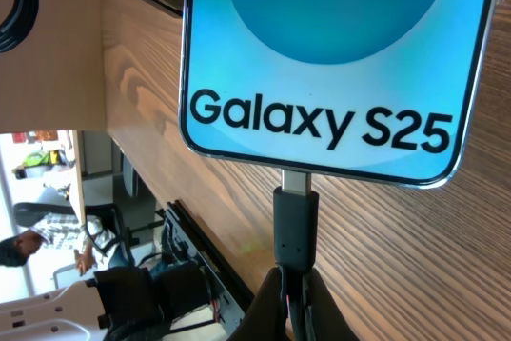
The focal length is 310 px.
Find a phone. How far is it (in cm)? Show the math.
Location: (328, 89)
Edge pixels: (180, 92), (475, 92)
Span in pixels = 475 - 180 = 295 px
Actual span ≈ 6.9 cm
Distance = focal length × actual span / span in pixels = 310 × 6.9 / 295 = 7.3 cm
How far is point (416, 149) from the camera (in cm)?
7.0
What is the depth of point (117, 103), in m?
0.656
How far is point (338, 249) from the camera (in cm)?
27.4
